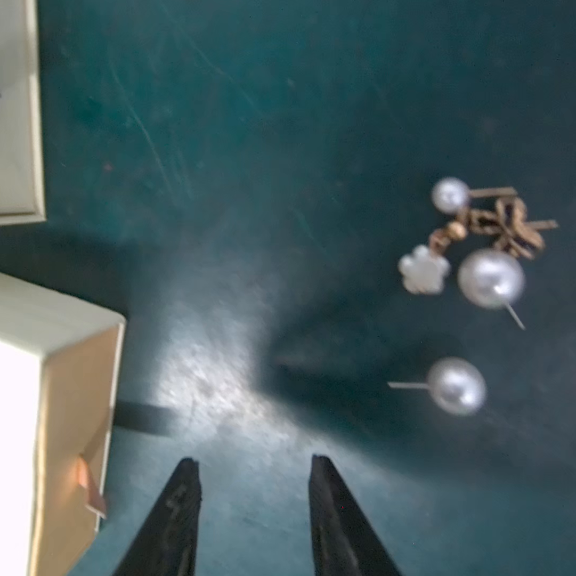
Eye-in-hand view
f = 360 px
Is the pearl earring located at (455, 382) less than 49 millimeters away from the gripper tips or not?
no
